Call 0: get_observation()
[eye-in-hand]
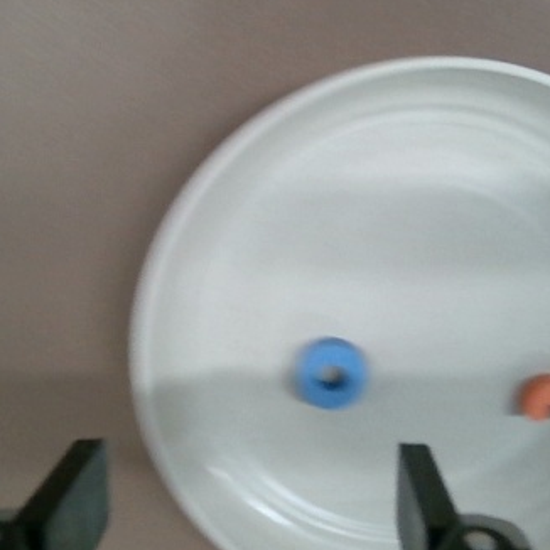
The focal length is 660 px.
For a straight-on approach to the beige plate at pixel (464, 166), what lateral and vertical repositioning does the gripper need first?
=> Right by 68 mm / up by 75 mm.
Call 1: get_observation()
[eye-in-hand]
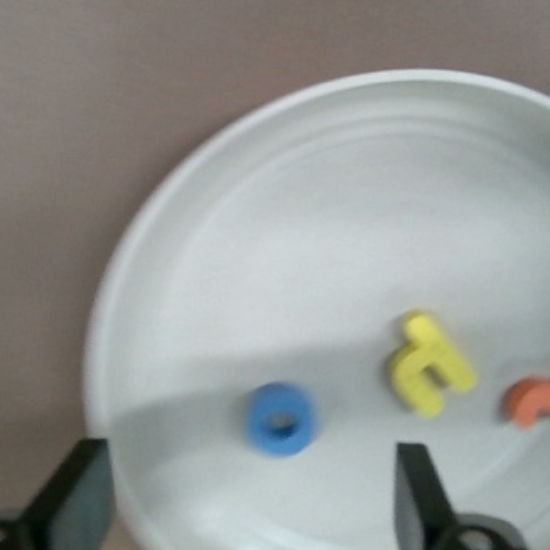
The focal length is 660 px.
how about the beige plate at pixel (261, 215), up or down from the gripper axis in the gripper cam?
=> Up.
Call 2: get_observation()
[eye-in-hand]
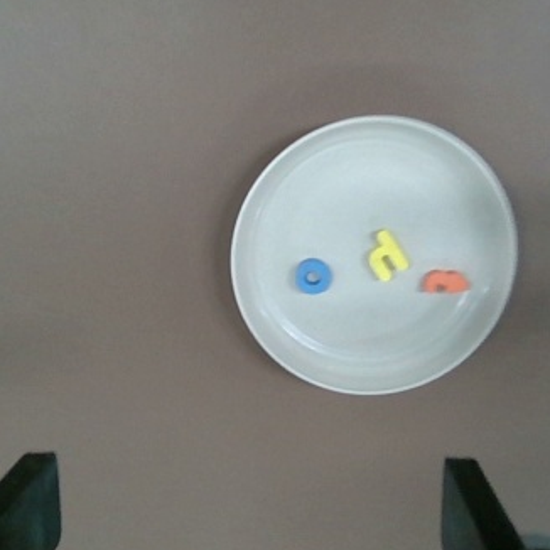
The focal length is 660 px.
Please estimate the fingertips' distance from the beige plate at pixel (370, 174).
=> 315 mm.
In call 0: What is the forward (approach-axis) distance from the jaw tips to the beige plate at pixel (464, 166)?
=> 70 mm.
